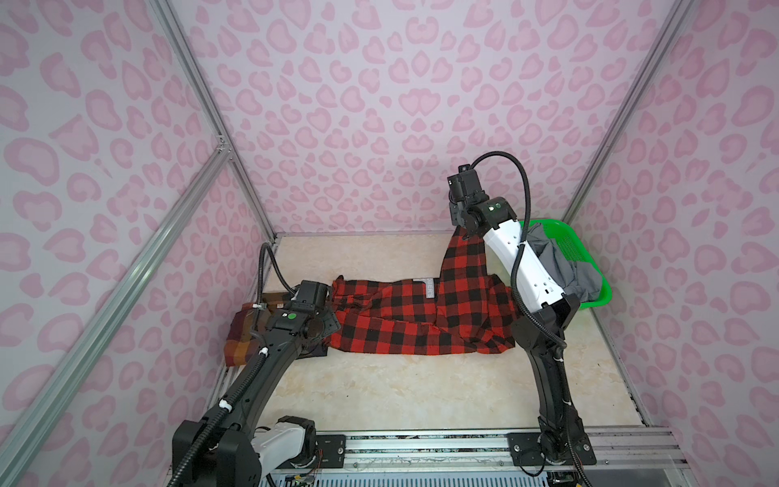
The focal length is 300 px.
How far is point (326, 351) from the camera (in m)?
0.910
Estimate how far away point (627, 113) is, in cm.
86.9
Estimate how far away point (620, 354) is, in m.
0.952
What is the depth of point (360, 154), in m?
0.999
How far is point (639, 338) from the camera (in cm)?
88.4
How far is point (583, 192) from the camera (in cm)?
108.8
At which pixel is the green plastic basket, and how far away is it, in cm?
(556, 230), 113.4 cm
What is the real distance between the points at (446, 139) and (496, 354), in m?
0.681
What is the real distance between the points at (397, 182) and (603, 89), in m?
0.660
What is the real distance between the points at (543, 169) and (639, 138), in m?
0.264
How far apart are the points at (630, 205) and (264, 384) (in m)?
1.062
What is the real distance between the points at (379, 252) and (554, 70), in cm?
77.9
